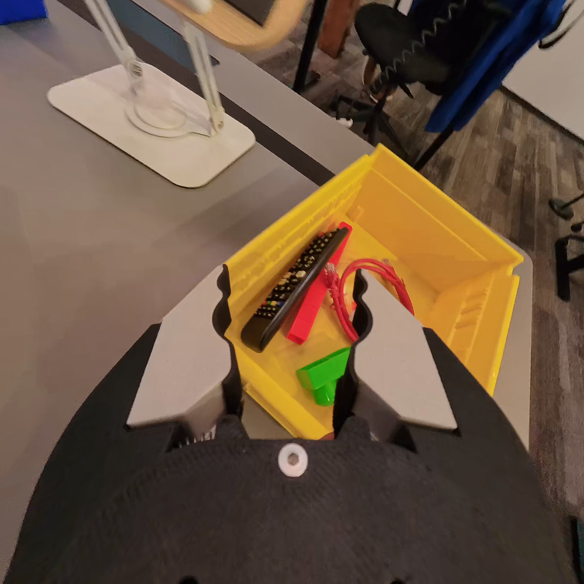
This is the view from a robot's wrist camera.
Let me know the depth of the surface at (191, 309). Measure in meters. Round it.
It's roughly 0.10 m from the lens.

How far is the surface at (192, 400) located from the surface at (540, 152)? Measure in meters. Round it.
Just about 4.03 m.

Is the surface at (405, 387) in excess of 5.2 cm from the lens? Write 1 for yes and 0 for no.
1

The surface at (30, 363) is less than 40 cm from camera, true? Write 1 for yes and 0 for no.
1

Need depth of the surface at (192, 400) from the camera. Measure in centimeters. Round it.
About 6 cm from the camera.

